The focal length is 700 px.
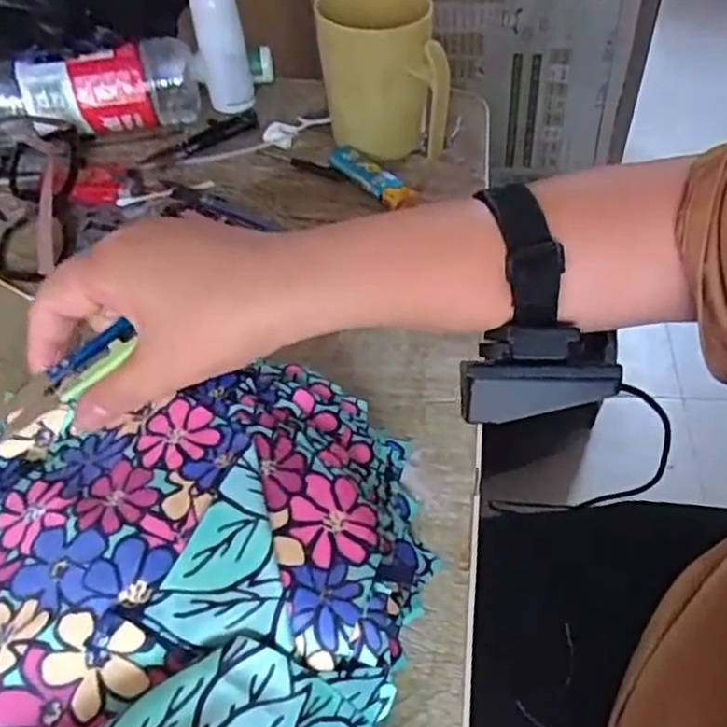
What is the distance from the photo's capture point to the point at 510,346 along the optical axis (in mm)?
301

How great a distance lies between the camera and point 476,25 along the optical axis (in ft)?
4.391

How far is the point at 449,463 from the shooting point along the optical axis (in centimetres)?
37.7

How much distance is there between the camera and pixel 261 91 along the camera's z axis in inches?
24.79

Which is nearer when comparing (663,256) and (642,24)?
(663,256)

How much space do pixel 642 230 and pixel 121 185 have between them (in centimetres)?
38.2

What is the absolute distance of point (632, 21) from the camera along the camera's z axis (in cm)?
132.8

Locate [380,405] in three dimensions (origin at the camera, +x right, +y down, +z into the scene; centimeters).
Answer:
(1.1, 2.4, 40.4)

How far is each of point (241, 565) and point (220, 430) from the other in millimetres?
59

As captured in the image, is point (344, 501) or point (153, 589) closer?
point (153, 589)

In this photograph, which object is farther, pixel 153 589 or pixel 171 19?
pixel 171 19

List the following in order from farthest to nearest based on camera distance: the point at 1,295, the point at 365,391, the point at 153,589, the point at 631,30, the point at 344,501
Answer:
the point at 631,30 → the point at 1,295 → the point at 365,391 → the point at 344,501 → the point at 153,589

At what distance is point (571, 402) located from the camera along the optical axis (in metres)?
0.307

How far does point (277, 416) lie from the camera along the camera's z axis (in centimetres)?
30.4

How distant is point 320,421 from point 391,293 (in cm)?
6.9

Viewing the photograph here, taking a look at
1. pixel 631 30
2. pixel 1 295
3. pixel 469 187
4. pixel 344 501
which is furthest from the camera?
pixel 631 30

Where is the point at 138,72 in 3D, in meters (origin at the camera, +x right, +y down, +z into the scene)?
(-0.168, -0.220, 0.556)

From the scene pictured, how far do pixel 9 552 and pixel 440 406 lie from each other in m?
0.220

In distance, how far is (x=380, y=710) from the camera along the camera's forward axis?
0.272m

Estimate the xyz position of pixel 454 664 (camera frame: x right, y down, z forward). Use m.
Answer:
(0.042, 0.136, 0.309)

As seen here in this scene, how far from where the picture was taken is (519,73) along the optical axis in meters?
1.381

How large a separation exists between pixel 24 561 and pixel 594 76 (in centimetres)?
141.1

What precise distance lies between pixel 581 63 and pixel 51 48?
1125 millimetres
